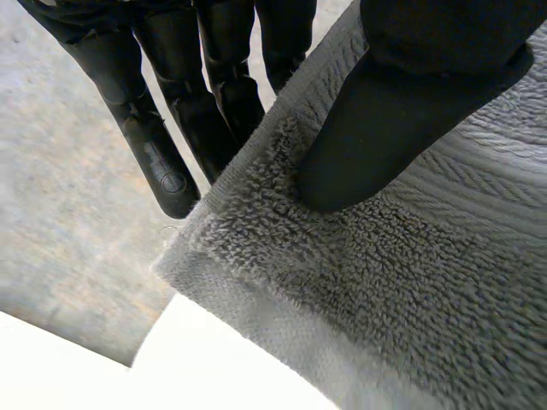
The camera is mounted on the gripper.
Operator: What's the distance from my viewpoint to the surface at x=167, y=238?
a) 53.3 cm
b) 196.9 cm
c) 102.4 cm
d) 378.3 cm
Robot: a
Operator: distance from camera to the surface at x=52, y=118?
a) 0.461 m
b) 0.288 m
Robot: a
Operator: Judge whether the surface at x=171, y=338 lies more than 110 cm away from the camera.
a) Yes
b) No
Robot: b
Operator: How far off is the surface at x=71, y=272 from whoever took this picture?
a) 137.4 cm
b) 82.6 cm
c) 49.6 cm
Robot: c
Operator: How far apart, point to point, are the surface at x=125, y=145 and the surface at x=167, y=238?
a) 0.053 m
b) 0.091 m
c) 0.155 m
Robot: c
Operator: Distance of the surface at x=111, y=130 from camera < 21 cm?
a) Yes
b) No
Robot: b
